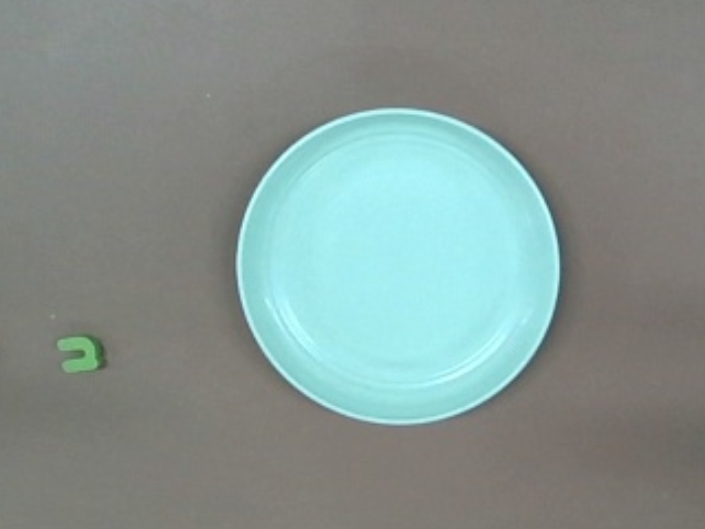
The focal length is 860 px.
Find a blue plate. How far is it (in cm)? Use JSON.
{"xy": [399, 241], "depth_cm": 54.3}
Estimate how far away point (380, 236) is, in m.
0.542
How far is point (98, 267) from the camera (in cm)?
55.0
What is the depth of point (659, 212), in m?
0.546
